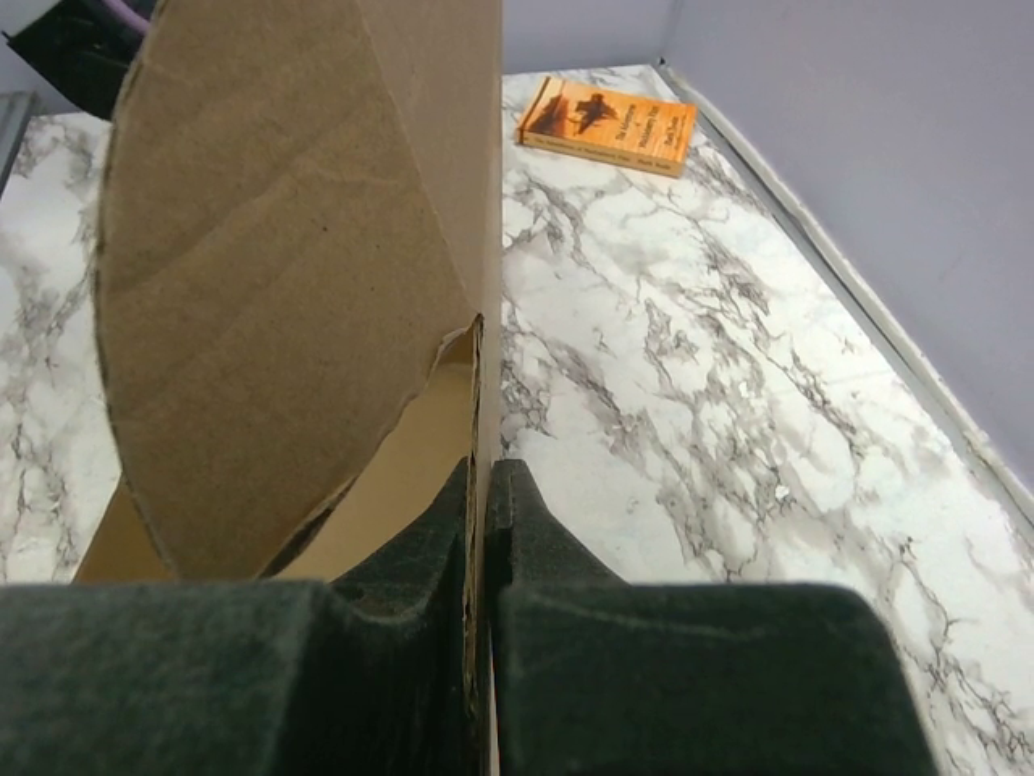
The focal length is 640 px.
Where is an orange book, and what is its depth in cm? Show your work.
Location: (579, 120)
Edge pixels: (528, 108), (689, 142)
Apparent size = sqrt((689 - 528)**2 + (142 - 108)**2) = 165 px
Real size ~ 17.4 cm
Depth = focal length * real size / apparent size = 640 * 17.4 / 165 = 67.5 cm
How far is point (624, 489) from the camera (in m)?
0.421
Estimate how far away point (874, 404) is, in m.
0.475
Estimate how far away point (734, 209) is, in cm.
61.8
